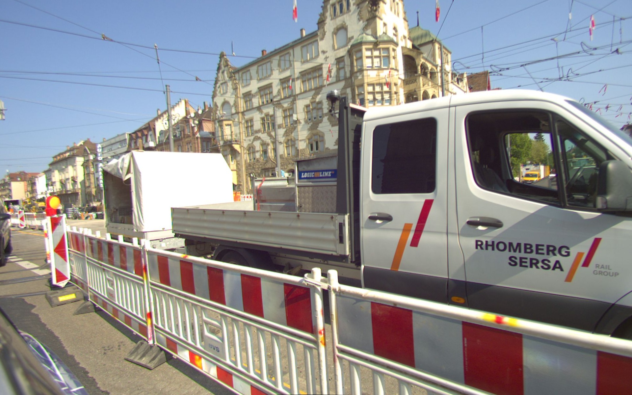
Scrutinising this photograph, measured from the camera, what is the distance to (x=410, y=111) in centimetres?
291

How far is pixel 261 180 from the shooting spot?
198 inches

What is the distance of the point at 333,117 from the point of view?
3175 mm

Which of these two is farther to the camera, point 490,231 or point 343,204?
point 343,204

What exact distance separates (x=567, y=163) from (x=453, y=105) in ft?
2.98

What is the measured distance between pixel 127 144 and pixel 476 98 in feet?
278

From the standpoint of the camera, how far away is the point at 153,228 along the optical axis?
6.65m

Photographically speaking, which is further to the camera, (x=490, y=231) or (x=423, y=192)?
(x=423, y=192)

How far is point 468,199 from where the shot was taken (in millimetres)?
2575

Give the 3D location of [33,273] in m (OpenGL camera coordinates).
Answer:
(-6.23, -1.67, -7.37)

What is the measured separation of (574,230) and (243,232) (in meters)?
3.29

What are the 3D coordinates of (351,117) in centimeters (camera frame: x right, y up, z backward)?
(39, 74, -319)

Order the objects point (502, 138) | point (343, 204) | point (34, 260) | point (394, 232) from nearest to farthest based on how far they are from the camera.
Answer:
point (502, 138) → point (394, 232) → point (343, 204) → point (34, 260)

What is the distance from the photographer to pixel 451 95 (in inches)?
107

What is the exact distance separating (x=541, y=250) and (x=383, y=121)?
1610 mm

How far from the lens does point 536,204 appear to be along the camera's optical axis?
7.56 feet

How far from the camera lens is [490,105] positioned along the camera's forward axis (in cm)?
252

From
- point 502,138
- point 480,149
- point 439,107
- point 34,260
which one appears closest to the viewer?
point 502,138

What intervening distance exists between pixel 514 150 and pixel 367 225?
148cm

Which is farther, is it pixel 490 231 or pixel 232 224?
pixel 232 224

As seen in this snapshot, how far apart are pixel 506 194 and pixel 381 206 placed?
1011mm

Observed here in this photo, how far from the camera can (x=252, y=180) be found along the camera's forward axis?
16.0 ft

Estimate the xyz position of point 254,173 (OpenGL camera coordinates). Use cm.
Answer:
(-84, 33, -487)
